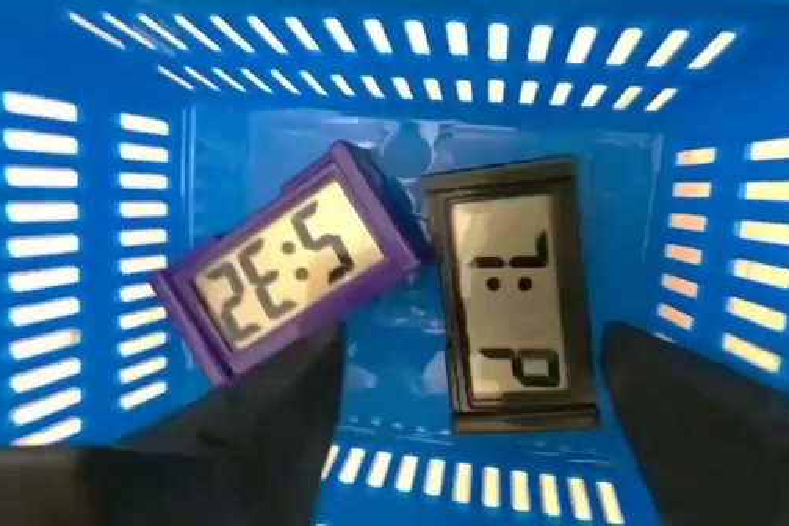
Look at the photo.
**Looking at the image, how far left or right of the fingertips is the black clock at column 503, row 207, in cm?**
Right: 0.5 cm.

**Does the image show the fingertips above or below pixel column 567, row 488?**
Above.

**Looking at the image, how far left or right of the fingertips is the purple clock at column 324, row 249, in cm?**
Left: 3.3 cm.

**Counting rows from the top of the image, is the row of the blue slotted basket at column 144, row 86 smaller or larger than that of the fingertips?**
Smaller.

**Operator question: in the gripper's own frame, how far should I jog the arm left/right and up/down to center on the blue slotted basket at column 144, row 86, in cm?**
Left: 8.1 cm, up: 5.1 cm.

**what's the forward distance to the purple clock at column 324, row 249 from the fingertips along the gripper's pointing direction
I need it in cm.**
About 1.0 cm.

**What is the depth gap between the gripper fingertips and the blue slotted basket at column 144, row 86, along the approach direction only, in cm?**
About 3.6 cm.

